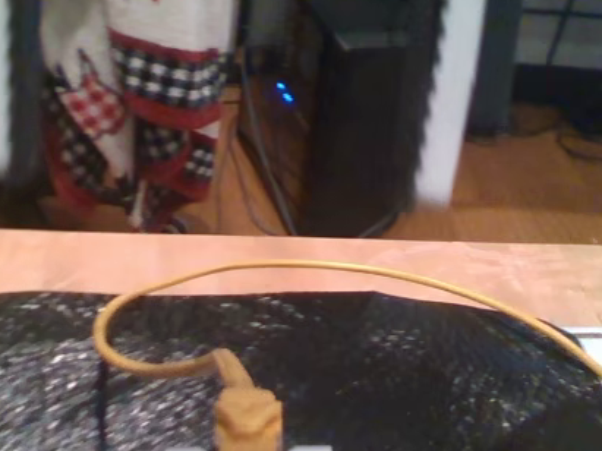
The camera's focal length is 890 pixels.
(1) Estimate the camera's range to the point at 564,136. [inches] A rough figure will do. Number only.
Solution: 112
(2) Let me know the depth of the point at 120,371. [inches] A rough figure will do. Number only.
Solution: 20
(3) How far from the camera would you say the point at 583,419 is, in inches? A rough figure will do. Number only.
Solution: 21
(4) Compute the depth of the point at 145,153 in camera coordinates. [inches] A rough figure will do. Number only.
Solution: 54
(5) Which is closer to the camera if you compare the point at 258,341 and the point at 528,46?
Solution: point at 258,341
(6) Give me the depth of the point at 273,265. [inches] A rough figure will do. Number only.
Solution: 27
